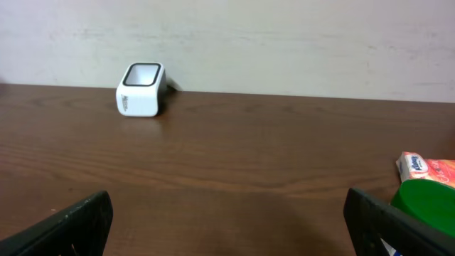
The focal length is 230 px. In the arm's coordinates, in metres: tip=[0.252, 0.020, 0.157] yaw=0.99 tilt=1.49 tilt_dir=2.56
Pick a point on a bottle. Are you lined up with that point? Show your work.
Bottle: at (426, 203)
Going straight down, the gripper lands: below the picture
Gap right in the picture ≈ 0.179 m
Gap up in the picture ≈ 0.082 m
Picture right, in the arm's axes = (cos(yaw), sin(yaw)) = (cos(0.99), sin(0.99)) = (0.549, 0.836)
Picture up, in the arm's axes = (-sin(yaw), cos(yaw)) = (-0.836, 0.549)
Move = gap right * picture right + gap up * picture up = 0.179 * (0.549, 0.836) + 0.082 * (-0.836, 0.549) = (0.030, 0.195) m
New position = tip + move = (0.252, 0.020) + (0.030, 0.195) = (0.282, 0.215) m
Length of the move = sqrt(0.030^2 + 0.195^2) = 0.197 m
Lined up (within 0.02 m)? 0.197 >= 0.02, so no
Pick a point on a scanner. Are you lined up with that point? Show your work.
Scanner: at (142, 90)
Going straight down, the gripper lands: below the picture
Gap right in the picture ≈ -0.174 m
Gap up in the picture ≈ 0.378 m
Picture right, in the arm's axes = (cos(yaw), sin(yaw)) = (cos(0.99), sin(0.99)) = (0.549, 0.836)
Picture up, in the arm's axes = (-sin(yaw), cos(yaw)) = (-0.836, 0.549)
Move = gap right * picture right + gap up * picture up = -0.174 * (0.549, 0.836) + 0.378 * (-0.836, 0.549) = (-0.412, 0.062) m
New position = tip + move = (0.252, 0.020) + (-0.412, 0.062) = (-0.160, 0.082) m
Length of the move = sqrt((-0.412)^2 + 0.062^2) = 0.417 m
Lined up (within 0.02 m)? 0.417 >= 0.02, so no
